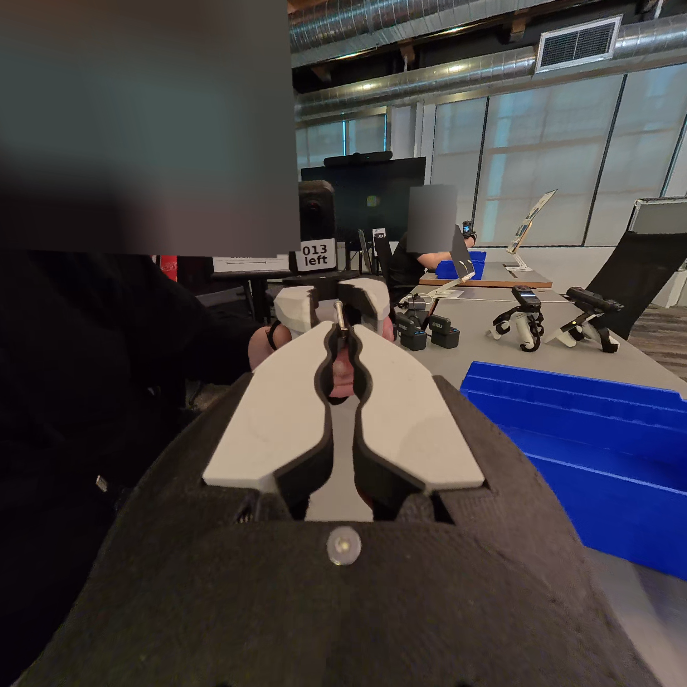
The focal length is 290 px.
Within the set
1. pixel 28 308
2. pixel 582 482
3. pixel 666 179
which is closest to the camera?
pixel 28 308

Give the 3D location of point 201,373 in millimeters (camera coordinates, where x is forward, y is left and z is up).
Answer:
(416, 205, -44)

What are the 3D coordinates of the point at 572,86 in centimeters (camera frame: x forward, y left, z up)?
(374.0, -296.9, 334.0)

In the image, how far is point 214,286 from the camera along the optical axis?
1711mm

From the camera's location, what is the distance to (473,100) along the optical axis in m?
4.117

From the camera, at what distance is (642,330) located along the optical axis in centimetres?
300.7

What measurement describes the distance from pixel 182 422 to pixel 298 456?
0.461m

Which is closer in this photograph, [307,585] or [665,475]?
[307,585]

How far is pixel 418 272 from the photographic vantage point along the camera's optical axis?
2.390 metres

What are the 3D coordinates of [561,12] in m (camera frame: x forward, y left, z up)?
(3.241, -2.448, 3.720)

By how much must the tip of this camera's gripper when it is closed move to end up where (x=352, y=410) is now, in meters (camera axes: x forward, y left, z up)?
(0.385, -0.017, -0.130)

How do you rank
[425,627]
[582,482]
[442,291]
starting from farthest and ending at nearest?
[442,291] → [582,482] → [425,627]

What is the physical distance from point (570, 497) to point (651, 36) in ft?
16.471

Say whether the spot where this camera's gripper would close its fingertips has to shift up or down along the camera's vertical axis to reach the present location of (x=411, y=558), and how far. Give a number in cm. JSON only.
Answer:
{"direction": "down", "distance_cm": 4.4}

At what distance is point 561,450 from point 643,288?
0.910 meters

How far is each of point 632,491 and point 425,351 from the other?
1.925ft

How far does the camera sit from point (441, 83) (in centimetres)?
361.5

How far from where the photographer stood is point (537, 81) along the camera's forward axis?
375.9 cm

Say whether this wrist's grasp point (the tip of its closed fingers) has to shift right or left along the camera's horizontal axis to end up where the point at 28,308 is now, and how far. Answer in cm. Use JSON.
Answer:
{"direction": "left", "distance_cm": 25.1}

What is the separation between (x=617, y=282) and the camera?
110.4 cm

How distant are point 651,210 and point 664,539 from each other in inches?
70.10

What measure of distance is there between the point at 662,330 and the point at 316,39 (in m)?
4.535

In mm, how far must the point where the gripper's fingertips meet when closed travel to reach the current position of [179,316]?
315

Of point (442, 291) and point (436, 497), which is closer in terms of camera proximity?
point (436, 497)

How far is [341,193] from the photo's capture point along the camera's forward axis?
3891mm

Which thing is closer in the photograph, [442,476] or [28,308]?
[442,476]

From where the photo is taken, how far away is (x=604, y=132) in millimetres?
3783
